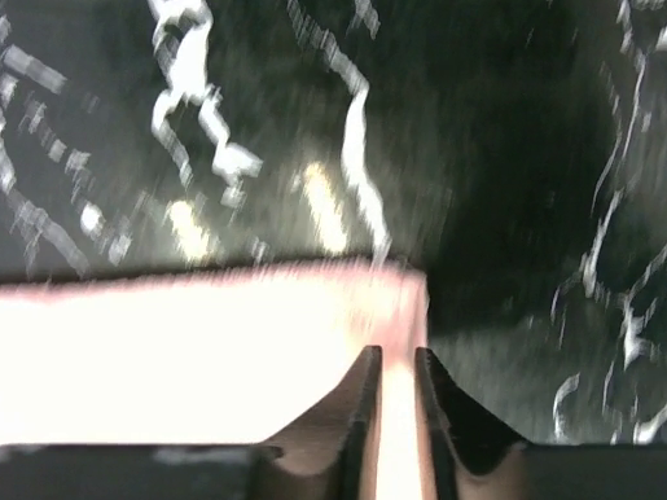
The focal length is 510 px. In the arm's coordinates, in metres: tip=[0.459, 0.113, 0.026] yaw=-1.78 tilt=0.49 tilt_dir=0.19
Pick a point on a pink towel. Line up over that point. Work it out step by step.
Pink towel: at (214, 358)
Spot straight below the gripper: (402, 344)
Error right in the image ≈ -0.065 m
Error up in the image ≈ -0.011 m
Image right, in the arm's axes = (cos(yaw), sin(yaw)) = (cos(-1.78), sin(-1.78)) = (-0.208, -0.978)
Image up, in the arm's axes = (-sin(yaw), cos(yaw)) = (0.978, -0.208)
Move = error right × image right + error up × image up = -0.065 × (-0.208, -0.978) + (-0.011) × (0.978, -0.208) = (0.003, 0.066) m
Goal = tip + move = (0.459, 0.113) + (0.003, 0.066) = (0.462, 0.179) m
Length of the move = √(0.003² + 0.066²) = 0.066 m
Lined up before the move (within 0.02 m)? 0.066 ≥ 0.02, so no
